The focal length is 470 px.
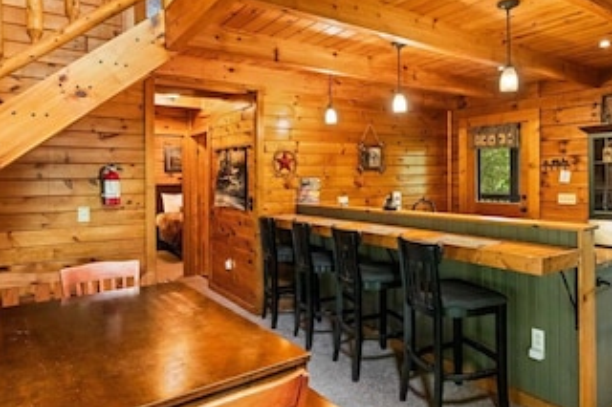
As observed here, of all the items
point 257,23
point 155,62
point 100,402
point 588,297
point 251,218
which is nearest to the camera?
point 100,402

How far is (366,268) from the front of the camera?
3592 mm

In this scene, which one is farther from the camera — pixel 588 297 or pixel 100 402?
pixel 588 297

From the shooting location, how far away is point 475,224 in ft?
10.1

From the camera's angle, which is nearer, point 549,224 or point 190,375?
point 190,375

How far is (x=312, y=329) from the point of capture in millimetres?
3962

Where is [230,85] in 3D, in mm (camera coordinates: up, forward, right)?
(1182, 4681, -710)

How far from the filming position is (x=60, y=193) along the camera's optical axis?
381 cm

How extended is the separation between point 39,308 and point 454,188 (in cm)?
539

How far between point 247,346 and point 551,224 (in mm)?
1855

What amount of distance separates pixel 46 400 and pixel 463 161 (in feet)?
19.0

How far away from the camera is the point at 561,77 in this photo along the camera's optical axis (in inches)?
180

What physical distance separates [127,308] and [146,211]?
1.71 m

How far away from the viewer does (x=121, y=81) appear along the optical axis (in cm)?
286

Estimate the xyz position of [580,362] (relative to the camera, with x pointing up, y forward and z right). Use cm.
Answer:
(-88, 252, 154)

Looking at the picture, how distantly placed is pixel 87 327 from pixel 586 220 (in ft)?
16.0

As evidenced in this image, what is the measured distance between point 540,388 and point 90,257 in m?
3.39

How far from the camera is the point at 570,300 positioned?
2551 millimetres

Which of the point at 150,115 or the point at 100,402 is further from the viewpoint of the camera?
the point at 150,115

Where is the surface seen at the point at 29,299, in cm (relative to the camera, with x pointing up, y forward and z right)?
(-66, 353, -190)

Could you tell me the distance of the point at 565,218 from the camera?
206 inches

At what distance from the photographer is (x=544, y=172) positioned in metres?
5.44

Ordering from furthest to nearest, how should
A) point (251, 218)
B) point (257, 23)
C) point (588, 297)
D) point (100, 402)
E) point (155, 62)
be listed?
point (251, 218)
point (257, 23)
point (155, 62)
point (588, 297)
point (100, 402)
